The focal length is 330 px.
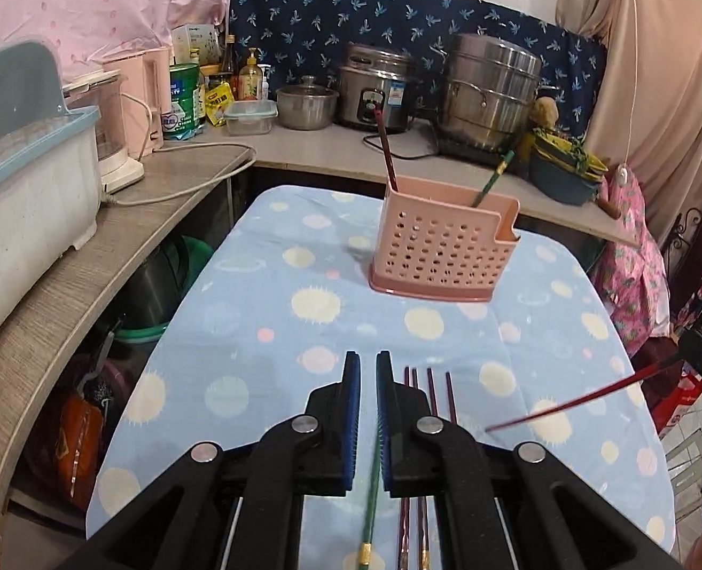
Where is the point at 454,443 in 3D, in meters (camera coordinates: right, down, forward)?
(0.025, 0.039, 0.070)

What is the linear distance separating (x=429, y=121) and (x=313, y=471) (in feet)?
4.25

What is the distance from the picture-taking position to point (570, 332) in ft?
1.39

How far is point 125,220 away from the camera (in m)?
0.41

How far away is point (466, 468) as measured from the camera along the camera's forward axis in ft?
0.20

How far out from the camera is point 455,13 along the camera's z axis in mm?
794

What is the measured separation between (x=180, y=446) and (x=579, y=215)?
0.95 m

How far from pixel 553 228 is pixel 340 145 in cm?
61.1

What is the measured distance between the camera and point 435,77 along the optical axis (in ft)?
3.22

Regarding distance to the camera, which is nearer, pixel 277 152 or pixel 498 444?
pixel 498 444

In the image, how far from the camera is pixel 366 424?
0.982 feet

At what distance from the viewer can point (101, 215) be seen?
410 millimetres

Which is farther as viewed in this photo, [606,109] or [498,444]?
[606,109]

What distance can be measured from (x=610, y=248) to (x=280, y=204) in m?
0.95

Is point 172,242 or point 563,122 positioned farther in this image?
point 563,122

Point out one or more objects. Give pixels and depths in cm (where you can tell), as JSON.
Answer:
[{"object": "green chopstick", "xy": [370, 516], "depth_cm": 23.1}, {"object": "L-shaped counter", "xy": [100, 228], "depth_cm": 38.7}, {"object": "rice cooker", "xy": [373, 94], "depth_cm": 81.2}, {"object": "pink perforated holder", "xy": [442, 254], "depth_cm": 39.7}, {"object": "grey-lidded bin", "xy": [9, 228]}, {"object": "steel steamer", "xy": [490, 94], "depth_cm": 67.9}]

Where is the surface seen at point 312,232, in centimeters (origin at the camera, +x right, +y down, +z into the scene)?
(-6.2, -8.4, 52.1)

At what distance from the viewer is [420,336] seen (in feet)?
1.28
